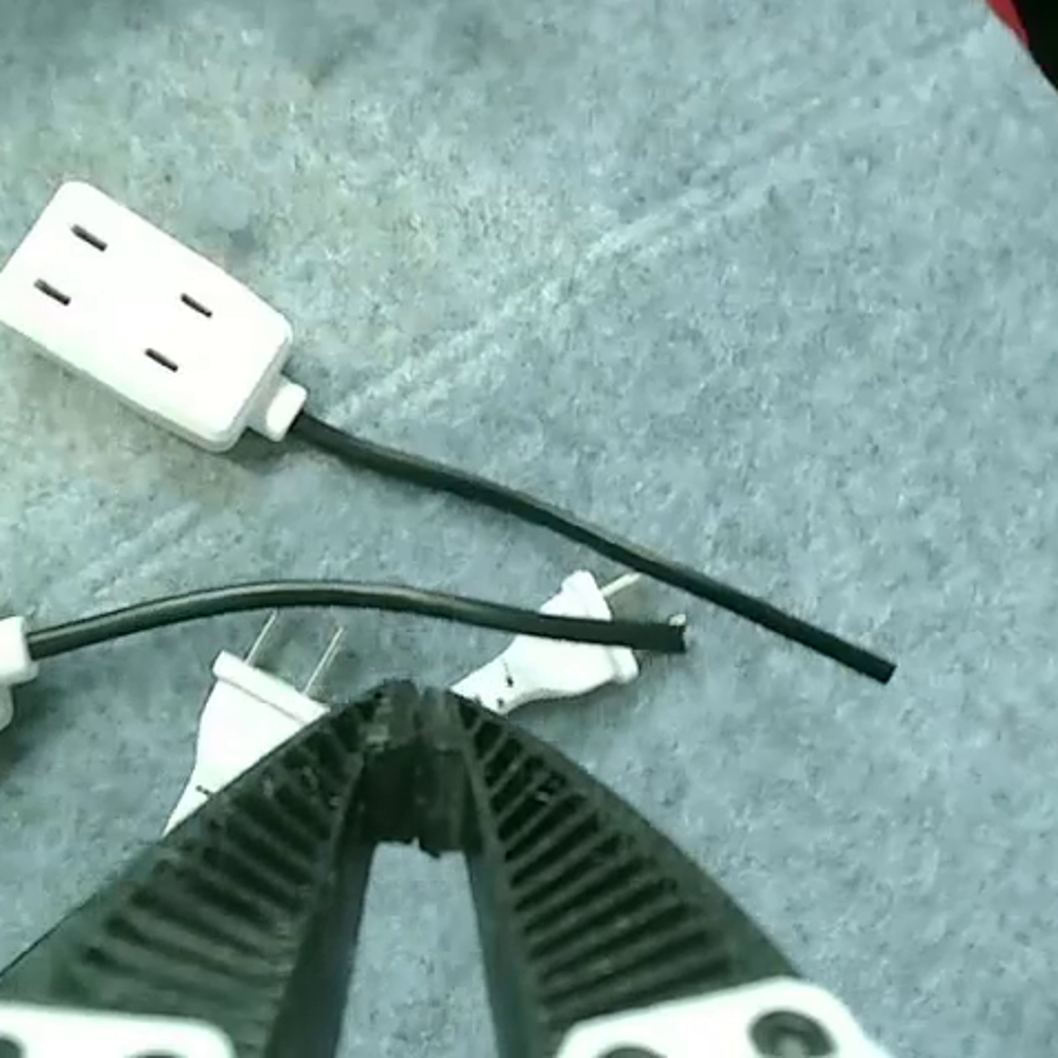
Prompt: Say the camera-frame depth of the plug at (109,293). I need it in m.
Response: Approximately 0.194 metres.

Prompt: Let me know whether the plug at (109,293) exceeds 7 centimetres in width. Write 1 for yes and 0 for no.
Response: 0

